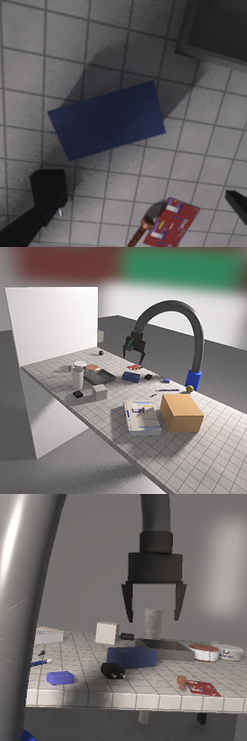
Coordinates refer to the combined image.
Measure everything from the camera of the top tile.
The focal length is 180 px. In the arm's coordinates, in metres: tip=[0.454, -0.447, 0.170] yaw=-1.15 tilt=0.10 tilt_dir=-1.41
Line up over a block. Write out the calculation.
Block: at (108, 121)
Spot straight below the gripper: (135, 144)
Error right in the picture ≈ -0.027 m
Error up in the picture ≈ 0.038 m
Picture right, in the arm's axes = (cos(yaw), sin(yaw)) = (cos(-1.15), sin(-1.15)) = (0.408, -0.913)
Picture up, in the arm's axes = (-sin(yaw), cos(yaw)) = (0.913, 0.408)
Move = error right × picture right + error up × picture up = -0.027 × (0.408, -0.913) + 0.038 × (0.913, 0.408) = (0.024, 0.040) m
New position = tip + move = (0.454, -0.447) + (0.024, 0.040) = (0.478, -0.407) m
Length of the move = √(0.024² + 0.040²) = 0.047 m
Already lined up (within 0.02 m)? 0.047 ≥ 0.02, so no
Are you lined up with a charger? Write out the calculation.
Charger: at (48, 184)
Spot straight below the gripper: (135, 144)
Error right in the picture ≈ -0.102 m
Error up in the picture ≈ -0.038 m
Picture right, in the arm's axes = (cos(yaw), sin(yaw)) = (cos(-1.15), sin(-1.15)) = (0.408, -0.913)
Picture up, in the arm's axes = (-sin(yaw), cos(yaw)) = (0.913, 0.408)
Move = error right × picture right + error up × picture up = -0.102 × (0.408, -0.913) + (-0.038) × (0.913, 0.408) = (-0.076, 0.078) m
New position = tip + move = (0.454, -0.447) + (-0.076, 0.078) = (0.378, -0.369) m
Length of the move = √((-0.076)² + 0.078²) = 0.109 m
Lined up (within 0.02 m)? 0.109 ≥ 0.02, so no
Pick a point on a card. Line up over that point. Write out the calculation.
Card: at (171, 225)
Spot straight below the gripper: (135, 144)
Error right in the picture ≈ 0.050 m
Error up in the picture ≈ -0.128 m
Picture right, in the arm's axes = (cos(yaw), sin(yaw)) = (cos(-1.15), sin(-1.15)) = (0.408, -0.913)
Picture up, in the arm's axes = (-sin(yaw), cos(yaw)) = (0.913, 0.408)
Move = error right × picture right + error up × picture up = 0.050 × (0.408, -0.913) + (-0.128) × (0.913, 0.408) = (-0.096, -0.098) m
New position = tip + move = (0.454, -0.447) + (-0.096, -0.098) = (0.358, -0.545) m
Length of the move = √((-0.096)² + (-0.098)²) = 0.137 m
Already lined up (within 0.02 m)? 0.137 ≥ 0.02, so no
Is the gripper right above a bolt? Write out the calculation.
Bolt: at (145, 225)
Spot straight below the gripper: (135, 144)
Error right in the picture ≈ 0.010 m
Error up in the picture ≈ -0.109 m
Picture right, in the arm's axes = (cos(yaw), sin(yaw)) = (cos(-1.15), sin(-1.15)) = (0.408, -0.913)
Picture up, in the arm's axes = (-sin(yaw), cos(yaw)) = (0.913, 0.408)
Move = error right × picture right + error up × picture up = 0.010 × (0.408, -0.913) + (-0.109) × (0.913, 0.408) = (-0.095, -0.054) m
New position = tip + move = (0.454, -0.447) + (-0.095, -0.054) = (0.359, -0.501) m
Length of the move = √((-0.095)² + (-0.054)²) = 0.109 m
Lined up (within 0.02 m)? 0.109 ≥ 0.02, so no
